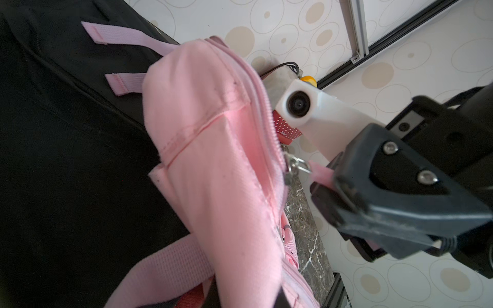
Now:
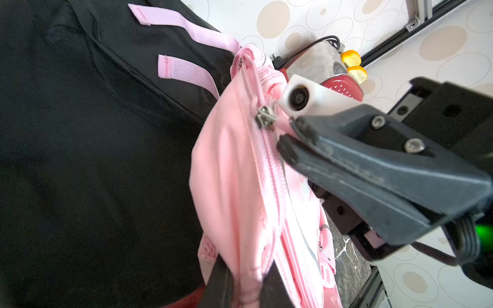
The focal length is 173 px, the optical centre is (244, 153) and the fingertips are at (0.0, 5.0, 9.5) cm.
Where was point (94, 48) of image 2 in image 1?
[31, 61]
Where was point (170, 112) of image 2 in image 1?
[125, 130]
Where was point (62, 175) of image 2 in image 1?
out of view
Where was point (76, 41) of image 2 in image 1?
[6, 51]
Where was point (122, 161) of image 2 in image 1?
[59, 190]
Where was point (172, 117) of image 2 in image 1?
[127, 137]
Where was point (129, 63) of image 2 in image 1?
[77, 78]
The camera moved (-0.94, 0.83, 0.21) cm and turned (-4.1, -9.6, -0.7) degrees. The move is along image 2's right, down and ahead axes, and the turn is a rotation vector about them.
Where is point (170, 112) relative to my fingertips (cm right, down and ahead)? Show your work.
In image 1: (125, 130)
Lens distortion: small
Without the rotation = (125, 130) rotated by (4.1, 9.6, 0.7) degrees = (163, 119)
Shift in x = 163 − 170 = -7 px, too small to triangulate
Estimated depth ≈ 21.9 cm
Right of the camera ≈ -9.4 cm
Down from the camera ≈ -4.9 cm
Offset = (right, down, depth) − fingertips = (-9.4, -4.9, 21.9) − (0.0, 5.0, 9.5) = (-9.4, -9.9, 12.4) cm
Is that point where the fingertips would close? no
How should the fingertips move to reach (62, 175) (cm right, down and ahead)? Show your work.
In image 1: out of view, so can't triangulate
Estimated depth ≈ 12.8 cm
Right of the camera = (x − centre x) × depth / focal length = (62 − 244) × 12.8 / 173 = -13.5 cm
Down from the camera = (y − centre y) × depth / focal length = (175 − 153) × 12.8 / 173 = 1.6 cm
Offset = (right, down, depth) − fingertips = (-13.5, 1.6, 12.8) − (0.0, 5.0, 9.5) = (-13.5, -3.4, 3.3) cm
Is that point where the fingertips would close? no
